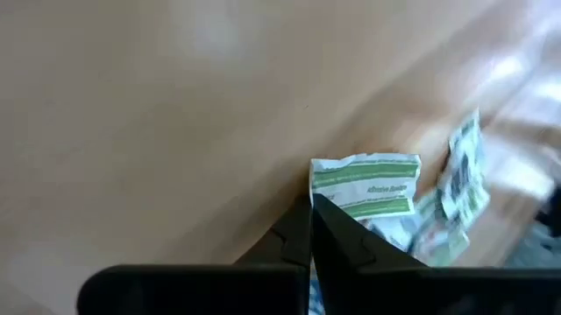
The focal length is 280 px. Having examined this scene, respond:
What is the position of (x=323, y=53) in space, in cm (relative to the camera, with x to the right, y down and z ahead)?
(1.3, -3.4, 9.0)

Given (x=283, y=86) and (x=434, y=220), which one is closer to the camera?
(x=283, y=86)

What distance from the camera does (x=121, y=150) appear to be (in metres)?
0.064

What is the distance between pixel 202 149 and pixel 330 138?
0.049 m

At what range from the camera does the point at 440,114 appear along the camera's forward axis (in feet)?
0.502

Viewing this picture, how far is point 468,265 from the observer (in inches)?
12.32

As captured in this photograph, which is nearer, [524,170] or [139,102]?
[139,102]

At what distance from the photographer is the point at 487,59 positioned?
0.543ft

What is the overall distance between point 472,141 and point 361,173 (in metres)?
0.107

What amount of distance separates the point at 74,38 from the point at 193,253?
6.2cm

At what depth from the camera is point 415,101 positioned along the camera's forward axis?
13.3 cm

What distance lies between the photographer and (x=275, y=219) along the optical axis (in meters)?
0.102

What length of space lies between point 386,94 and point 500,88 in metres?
0.135

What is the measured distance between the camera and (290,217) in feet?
0.269

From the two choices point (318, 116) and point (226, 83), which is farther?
point (318, 116)

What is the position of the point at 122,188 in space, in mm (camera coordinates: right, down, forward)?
(-38, 7, 67)

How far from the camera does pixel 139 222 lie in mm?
72
